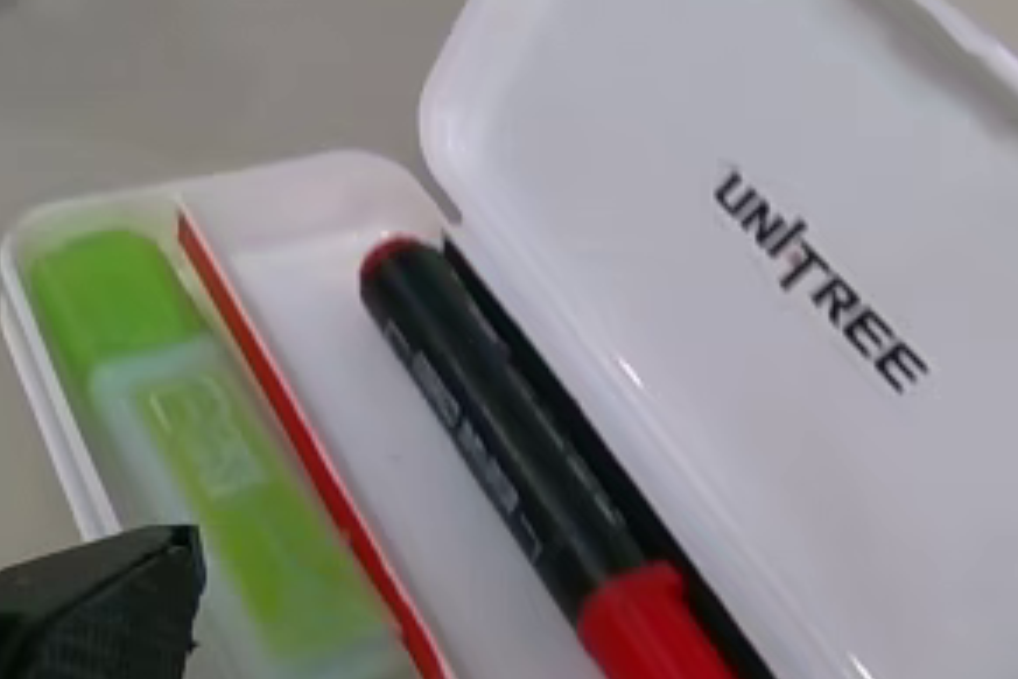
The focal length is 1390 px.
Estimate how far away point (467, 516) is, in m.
0.247
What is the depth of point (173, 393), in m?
0.238
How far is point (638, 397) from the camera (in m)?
0.249
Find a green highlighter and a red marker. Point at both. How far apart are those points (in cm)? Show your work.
Green highlighter: pixel (302, 628), depth ≈ 20.6 cm
Red marker: pixel (620, 596), depth ≈ 21.9 cm
Gap across the image ≈ 4.8 cm
Depth gap = 21.9 - 20.6 = 1.3 cm
Straight-line distance = √(gap across the image² + depth gap²) = √(4.8² + 1.3²) = 5.0 cm
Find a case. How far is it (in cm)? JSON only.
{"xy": [893, 330], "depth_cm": 20.8}
